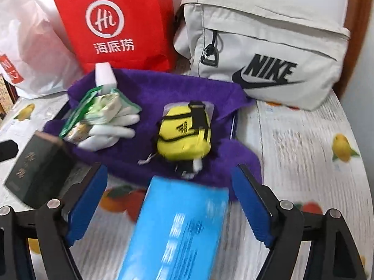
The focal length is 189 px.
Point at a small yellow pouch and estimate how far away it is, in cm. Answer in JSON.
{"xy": [184, 137], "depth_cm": 25.0}
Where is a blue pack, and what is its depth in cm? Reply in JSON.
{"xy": [178, 240], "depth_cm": 15.0}
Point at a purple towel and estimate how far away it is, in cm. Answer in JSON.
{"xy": [166, 88], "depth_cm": 37.3}
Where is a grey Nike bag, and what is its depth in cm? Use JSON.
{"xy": [263, 51], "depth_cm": 27.0}
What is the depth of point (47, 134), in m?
0.259
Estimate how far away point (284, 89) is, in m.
0.294
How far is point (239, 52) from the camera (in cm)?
28.6
